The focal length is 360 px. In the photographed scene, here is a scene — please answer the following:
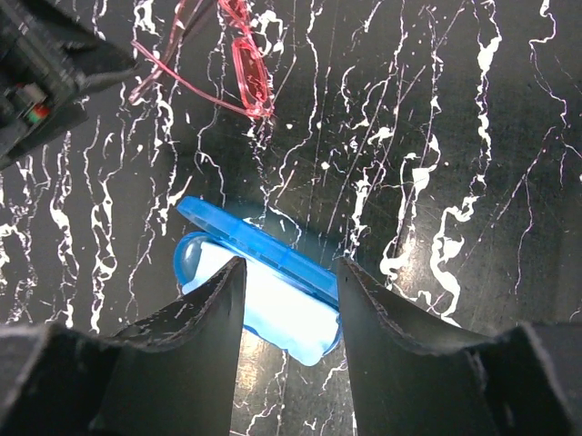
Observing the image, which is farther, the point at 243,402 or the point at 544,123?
the point at 243,402

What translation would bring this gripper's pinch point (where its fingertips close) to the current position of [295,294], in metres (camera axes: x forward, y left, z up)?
(0.147, -0.002, -0.041)

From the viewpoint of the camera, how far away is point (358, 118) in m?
0.30

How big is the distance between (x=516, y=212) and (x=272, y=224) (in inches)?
7.83

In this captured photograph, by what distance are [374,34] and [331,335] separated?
10.05 inches

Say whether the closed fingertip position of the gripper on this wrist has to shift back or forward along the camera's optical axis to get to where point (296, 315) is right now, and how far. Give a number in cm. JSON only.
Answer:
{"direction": "forward", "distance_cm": 14.5}

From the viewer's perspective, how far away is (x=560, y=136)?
10.56 inches

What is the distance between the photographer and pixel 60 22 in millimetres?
209

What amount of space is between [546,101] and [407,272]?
0.17m

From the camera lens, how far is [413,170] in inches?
11.57

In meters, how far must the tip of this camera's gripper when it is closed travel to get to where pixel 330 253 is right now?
0.17

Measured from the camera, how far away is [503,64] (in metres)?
0.28

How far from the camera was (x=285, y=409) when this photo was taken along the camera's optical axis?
0.32 m

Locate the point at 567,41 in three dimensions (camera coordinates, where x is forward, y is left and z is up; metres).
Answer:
(0.267, -0.207, 0.137)

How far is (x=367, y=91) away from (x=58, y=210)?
0.34 meters

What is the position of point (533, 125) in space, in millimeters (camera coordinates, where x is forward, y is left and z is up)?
(273, -185, 75)

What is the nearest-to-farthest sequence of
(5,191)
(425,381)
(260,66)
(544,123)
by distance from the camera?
(425,381), (544,123), (260,66), (5,191)

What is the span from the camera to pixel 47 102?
0.20 meters

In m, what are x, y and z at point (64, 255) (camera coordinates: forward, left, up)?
(0.378, 0.247, -0.036)

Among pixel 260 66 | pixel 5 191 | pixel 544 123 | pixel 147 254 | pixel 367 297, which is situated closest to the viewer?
pixel 367 297

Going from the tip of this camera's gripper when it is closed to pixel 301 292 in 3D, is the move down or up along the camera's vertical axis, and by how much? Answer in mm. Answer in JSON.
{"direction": "down", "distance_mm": 39}

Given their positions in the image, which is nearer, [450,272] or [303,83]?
[450,272]

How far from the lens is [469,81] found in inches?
11.15

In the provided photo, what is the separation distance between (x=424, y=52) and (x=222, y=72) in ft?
0.59

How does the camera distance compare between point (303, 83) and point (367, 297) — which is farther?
point (303, 83)

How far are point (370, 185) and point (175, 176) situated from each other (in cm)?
18.6

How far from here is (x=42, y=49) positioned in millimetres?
179
